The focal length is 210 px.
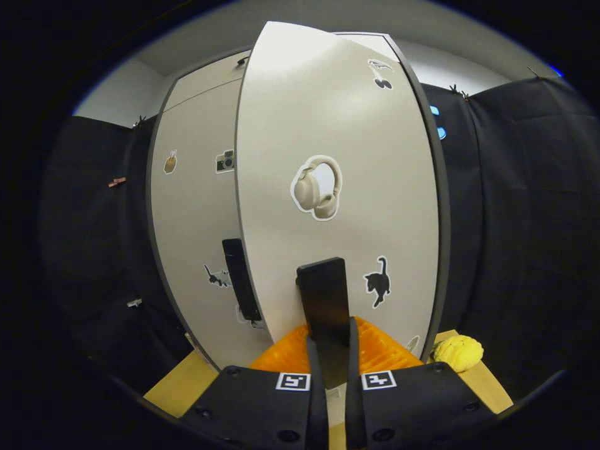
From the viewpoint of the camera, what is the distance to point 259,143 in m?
0.096

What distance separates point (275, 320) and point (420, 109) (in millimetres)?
270

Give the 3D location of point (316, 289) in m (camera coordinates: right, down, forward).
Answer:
(0.008, 0.039, 0.101)

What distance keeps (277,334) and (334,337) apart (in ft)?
0.116

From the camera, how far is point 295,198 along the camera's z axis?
4.17 inches

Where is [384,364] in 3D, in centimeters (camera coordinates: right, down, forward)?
(3.6, 7.5, 6.5)

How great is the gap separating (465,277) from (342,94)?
0.877 m

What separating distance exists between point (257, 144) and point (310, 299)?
9.6 cm

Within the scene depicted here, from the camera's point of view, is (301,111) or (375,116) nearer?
(301,111)

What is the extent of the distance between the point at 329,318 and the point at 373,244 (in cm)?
6.5

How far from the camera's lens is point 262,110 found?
9.5cm

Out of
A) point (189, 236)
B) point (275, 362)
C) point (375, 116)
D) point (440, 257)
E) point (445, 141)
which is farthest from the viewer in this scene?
point (445, 141)

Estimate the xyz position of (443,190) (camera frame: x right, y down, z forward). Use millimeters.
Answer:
(152, -44, 171)

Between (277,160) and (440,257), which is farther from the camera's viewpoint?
(440,257)

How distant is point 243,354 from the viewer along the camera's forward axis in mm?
242

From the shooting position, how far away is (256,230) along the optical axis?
9.7 centimetres

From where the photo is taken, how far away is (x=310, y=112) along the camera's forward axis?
10.7 centimetres

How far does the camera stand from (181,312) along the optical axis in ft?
0.783

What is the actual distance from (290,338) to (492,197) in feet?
2.951

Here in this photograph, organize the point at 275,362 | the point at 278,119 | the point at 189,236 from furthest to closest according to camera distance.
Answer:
1. the point at 189,236
2. the point at 278,119
3. the point at 275,362

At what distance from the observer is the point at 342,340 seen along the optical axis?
0.106m

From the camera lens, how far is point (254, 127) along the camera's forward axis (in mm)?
94
